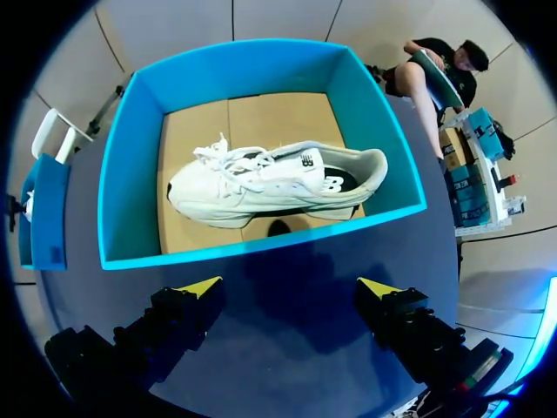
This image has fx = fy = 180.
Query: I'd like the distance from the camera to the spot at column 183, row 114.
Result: 281 millimetres
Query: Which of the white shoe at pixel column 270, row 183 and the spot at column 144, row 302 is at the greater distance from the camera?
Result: the spot at column 144, row 302
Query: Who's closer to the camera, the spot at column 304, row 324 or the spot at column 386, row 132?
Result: the spot at column 386, row 132
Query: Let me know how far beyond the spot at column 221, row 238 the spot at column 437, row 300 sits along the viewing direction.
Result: 50 millimetres
